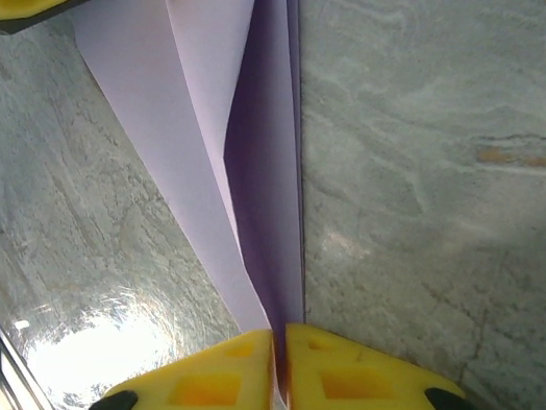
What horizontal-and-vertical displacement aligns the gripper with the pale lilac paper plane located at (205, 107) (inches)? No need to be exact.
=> left by 1 inch, up by 2 inches
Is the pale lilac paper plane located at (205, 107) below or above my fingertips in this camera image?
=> above
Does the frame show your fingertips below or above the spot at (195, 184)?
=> below
